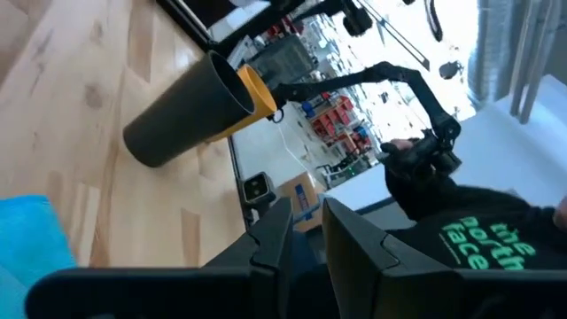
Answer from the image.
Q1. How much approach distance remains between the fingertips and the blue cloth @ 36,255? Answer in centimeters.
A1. 5.1

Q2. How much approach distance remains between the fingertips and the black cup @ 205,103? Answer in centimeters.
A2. 18.7

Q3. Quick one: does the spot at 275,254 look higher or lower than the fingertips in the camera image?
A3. lower

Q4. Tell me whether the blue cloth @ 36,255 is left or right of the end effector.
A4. left

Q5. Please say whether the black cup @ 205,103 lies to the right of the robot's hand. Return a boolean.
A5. false

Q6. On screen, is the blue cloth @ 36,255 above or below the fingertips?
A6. below

